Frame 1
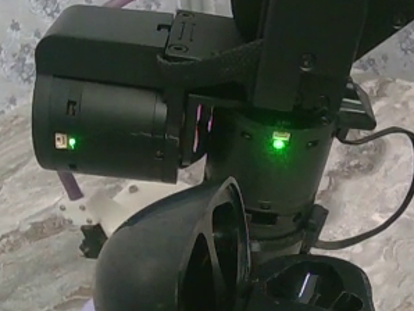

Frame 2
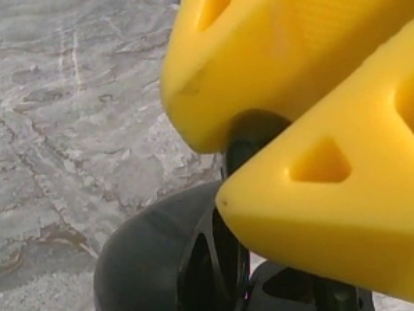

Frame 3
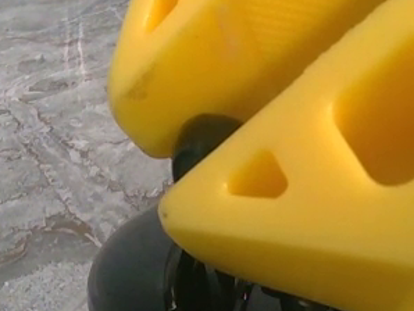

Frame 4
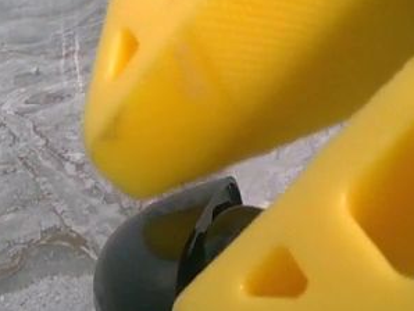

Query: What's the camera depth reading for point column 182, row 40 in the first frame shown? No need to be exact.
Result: Approximately 21 centimetres.
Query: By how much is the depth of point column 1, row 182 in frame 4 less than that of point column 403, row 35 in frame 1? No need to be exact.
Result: 33 centimetres.
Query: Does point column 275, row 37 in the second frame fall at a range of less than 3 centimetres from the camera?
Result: No.
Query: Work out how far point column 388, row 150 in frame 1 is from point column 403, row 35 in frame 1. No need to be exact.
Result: Approximately 27 centimetres.
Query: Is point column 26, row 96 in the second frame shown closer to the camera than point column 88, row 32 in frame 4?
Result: Yes.
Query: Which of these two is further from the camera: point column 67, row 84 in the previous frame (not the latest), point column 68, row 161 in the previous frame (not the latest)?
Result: Point column 67, row 84 in the previous frame (not the latest).
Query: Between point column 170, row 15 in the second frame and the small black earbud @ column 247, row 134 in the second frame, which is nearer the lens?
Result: The small black earbud @ column 247, row 134 in the second frame.
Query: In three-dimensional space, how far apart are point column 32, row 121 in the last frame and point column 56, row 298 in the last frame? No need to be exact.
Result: Approximately 19 centimetres.
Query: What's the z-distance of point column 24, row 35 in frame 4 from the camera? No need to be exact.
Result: Approximately 61 centimetres.
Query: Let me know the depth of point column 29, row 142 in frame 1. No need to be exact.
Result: Approximately 62 centimetres.
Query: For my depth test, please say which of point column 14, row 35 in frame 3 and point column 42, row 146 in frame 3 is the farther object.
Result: Point column 14, row 35 in frame 3.
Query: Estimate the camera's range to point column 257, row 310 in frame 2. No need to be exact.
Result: Approximately 8 centimetres.
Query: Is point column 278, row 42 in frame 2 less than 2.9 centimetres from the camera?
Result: No.
